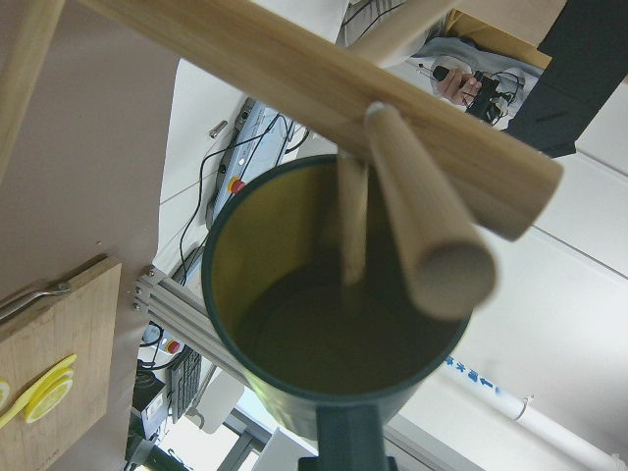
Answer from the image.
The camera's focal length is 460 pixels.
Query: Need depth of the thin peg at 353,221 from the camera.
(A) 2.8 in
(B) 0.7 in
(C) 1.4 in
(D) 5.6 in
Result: (D) 5.6 in
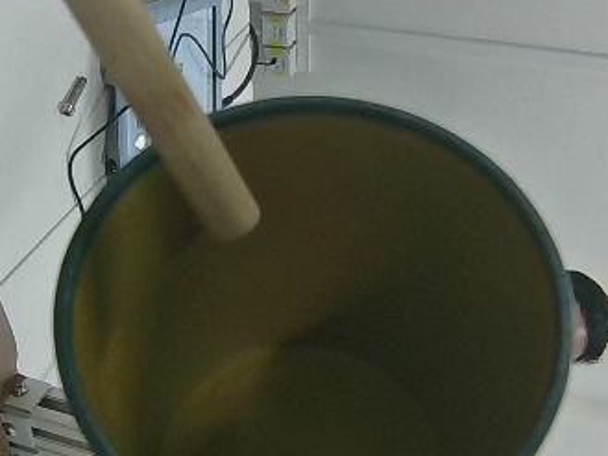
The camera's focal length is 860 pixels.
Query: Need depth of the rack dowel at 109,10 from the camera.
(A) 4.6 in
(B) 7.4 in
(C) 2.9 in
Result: (A) 4.6 in
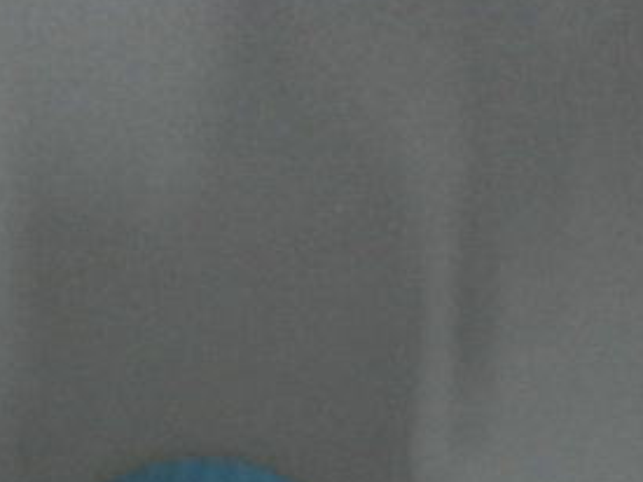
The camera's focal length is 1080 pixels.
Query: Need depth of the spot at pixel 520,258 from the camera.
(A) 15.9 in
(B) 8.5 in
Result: (B) 8.5 in
